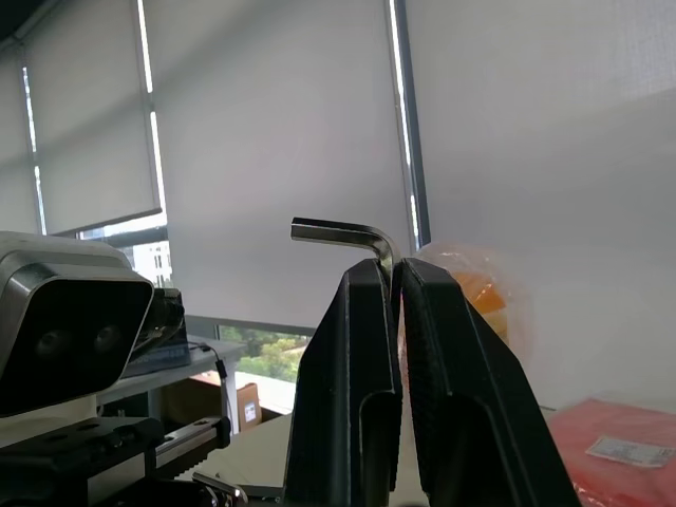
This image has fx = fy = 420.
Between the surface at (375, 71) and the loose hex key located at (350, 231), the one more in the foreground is the loose hex key located at (350, 231).
